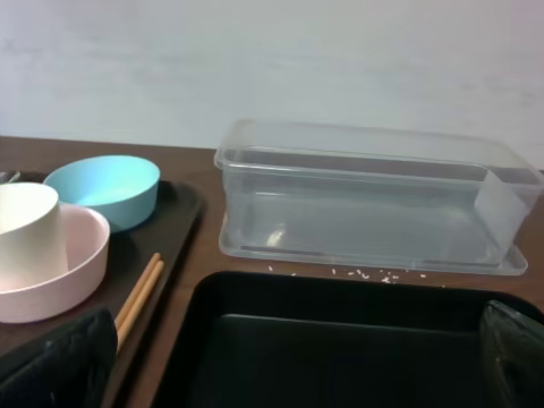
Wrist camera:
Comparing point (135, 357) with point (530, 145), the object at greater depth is point (530, 145).
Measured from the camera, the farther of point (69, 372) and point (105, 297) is point (105, 297).
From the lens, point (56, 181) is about 41.0 centimetres away.
